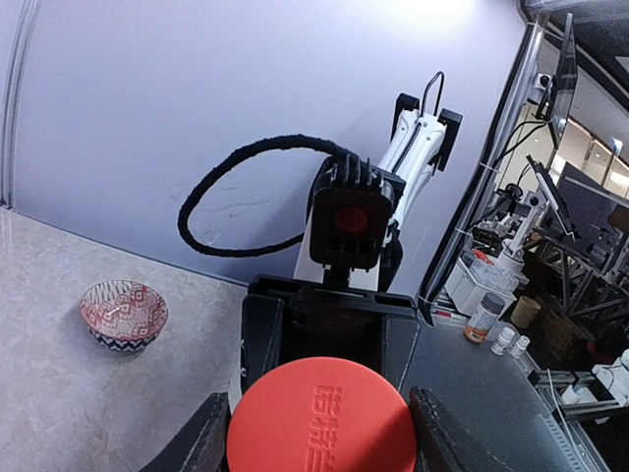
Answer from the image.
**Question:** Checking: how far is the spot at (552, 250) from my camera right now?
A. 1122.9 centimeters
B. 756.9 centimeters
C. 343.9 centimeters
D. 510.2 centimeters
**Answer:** C. 343.9 centimeters

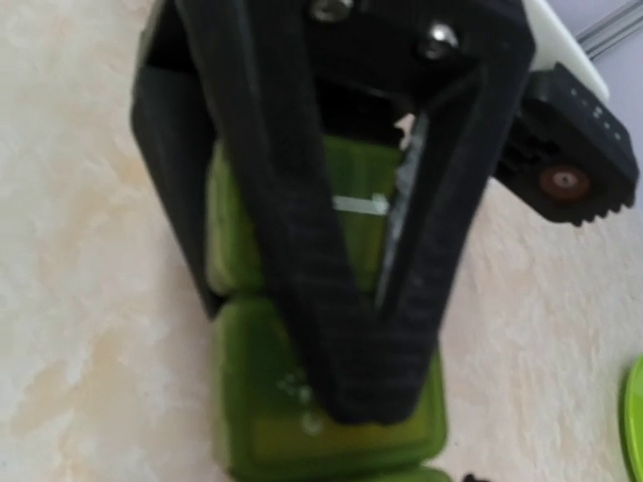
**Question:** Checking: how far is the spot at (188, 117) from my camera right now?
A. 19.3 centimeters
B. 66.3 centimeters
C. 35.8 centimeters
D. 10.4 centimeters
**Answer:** D. 10.4 centimeters

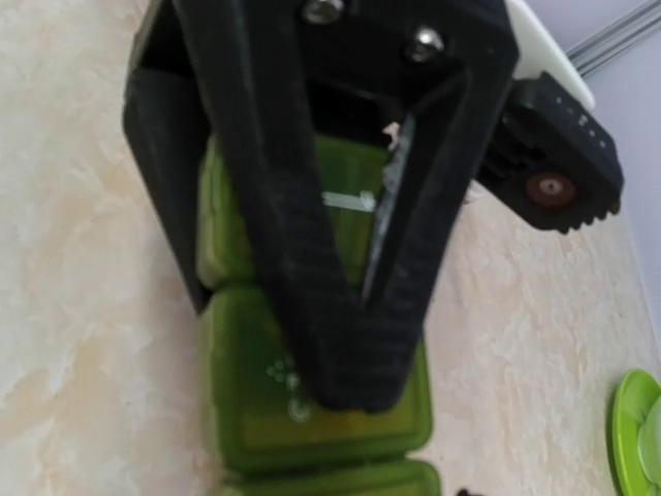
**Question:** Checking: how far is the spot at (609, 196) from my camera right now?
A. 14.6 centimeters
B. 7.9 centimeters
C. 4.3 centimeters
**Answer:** A. 14.6 centimeters

